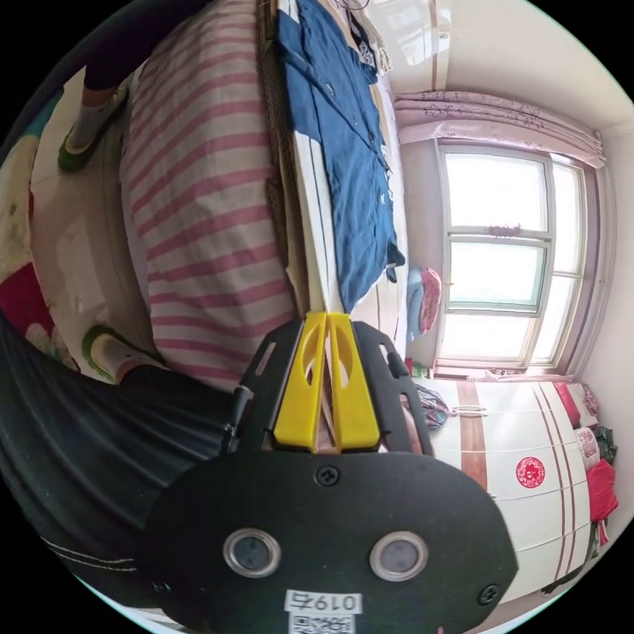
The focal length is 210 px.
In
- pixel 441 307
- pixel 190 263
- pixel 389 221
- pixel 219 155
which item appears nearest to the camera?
pixel 219 155

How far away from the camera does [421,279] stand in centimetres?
331.6

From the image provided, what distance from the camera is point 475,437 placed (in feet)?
8.48

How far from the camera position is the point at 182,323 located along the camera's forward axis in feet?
1.56

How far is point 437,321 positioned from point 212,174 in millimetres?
4732

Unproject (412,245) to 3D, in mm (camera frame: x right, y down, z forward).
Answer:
(1838, -1407, 3642)

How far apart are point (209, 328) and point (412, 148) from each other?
167.05 inches

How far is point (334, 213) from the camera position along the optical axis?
37.9 centimetres

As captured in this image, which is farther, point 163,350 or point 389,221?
point 389,221

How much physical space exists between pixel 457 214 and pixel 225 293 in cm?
449.7

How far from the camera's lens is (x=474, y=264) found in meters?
3.40

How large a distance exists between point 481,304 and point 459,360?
1.46 m

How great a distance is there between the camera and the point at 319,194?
32.7cm

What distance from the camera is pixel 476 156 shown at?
2501 millimetres

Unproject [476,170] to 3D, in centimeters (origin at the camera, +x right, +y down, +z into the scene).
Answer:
(299.7, -283.6, 262.4)

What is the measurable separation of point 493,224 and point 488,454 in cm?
420.5

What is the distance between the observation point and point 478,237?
3.14 metres

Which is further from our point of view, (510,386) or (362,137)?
(510,386)

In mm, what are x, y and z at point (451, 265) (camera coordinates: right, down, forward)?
(2763, -1069, 3647)

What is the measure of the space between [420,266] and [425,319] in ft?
3.53

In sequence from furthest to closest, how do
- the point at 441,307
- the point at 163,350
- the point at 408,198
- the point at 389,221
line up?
the point at 441,307
the point at 408,198
the point at 389,221
the point at 163,350

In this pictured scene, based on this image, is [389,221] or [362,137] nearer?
[362,137]

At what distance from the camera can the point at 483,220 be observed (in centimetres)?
297.8
